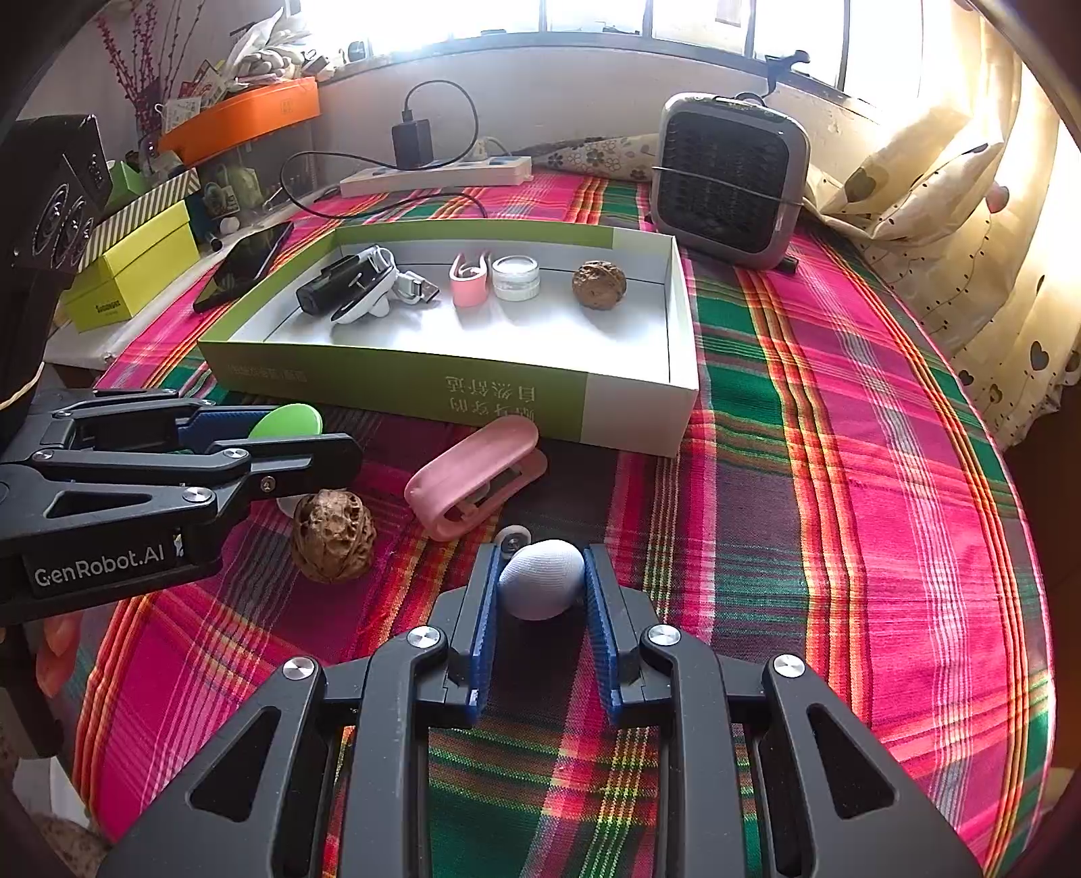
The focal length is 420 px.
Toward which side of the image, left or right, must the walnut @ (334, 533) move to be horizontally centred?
right
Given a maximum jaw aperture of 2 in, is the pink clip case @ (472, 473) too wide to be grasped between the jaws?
nope
